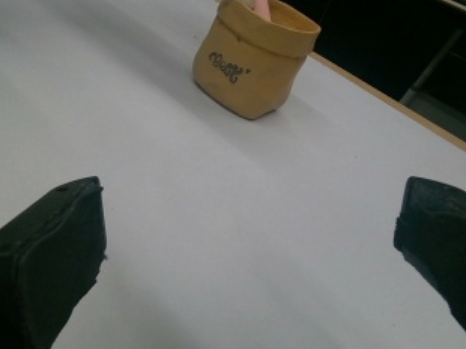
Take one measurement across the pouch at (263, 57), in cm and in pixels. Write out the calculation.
True span ≈ 7.4 cm
Edge pixels: (209, 29), (294, 74)
Span in the image = √((294 - 209)² + (74 - 29)²) = 96 px
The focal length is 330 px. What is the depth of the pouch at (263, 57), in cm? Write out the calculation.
Distance = focal length × true span / span in the image = 330 × 7.4 / 96 = 25.4 cm
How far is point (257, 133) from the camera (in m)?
0.257
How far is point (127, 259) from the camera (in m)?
0.145
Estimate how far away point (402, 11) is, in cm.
148.0
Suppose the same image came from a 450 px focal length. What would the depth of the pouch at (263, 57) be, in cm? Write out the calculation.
Distance = focal length × true span / span in the image = 450 × 7.4 / 96 = 34.7 cm
